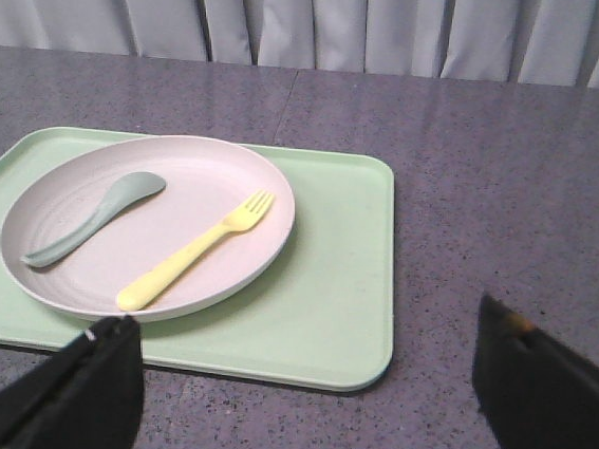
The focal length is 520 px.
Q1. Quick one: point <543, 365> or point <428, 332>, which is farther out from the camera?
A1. point <428, 332>

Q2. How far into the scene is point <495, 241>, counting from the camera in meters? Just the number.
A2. 0.438

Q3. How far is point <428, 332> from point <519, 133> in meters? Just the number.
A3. 0.321

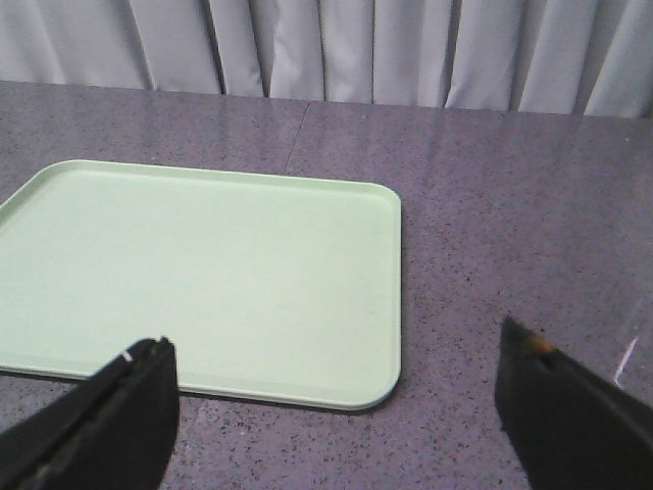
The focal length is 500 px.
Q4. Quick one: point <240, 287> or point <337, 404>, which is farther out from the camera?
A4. point <240, 287>

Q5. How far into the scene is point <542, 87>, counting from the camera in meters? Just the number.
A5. 0.677

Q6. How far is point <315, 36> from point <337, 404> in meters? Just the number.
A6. 0.520

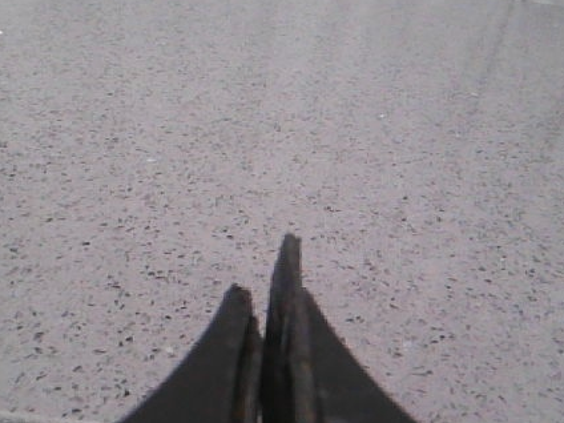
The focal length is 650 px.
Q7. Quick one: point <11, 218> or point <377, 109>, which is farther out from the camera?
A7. point <377, 109>

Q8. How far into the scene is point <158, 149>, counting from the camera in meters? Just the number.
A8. 0.309

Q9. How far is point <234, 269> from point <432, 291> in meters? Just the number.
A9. 0.073

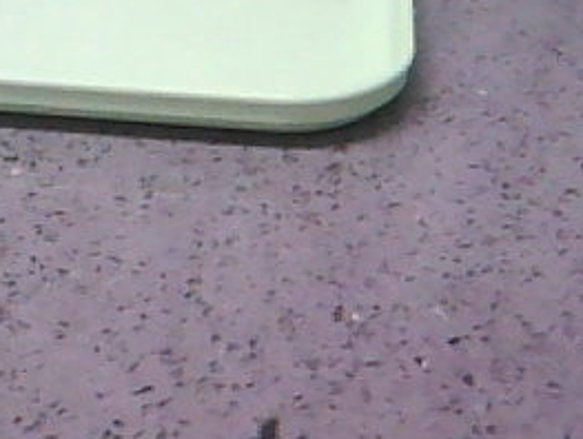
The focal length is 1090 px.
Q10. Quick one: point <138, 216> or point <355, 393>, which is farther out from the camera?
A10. point <138, 216>

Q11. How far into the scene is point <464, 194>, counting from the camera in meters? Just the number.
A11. 0.260

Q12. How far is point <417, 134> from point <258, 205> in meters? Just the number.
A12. 0.054

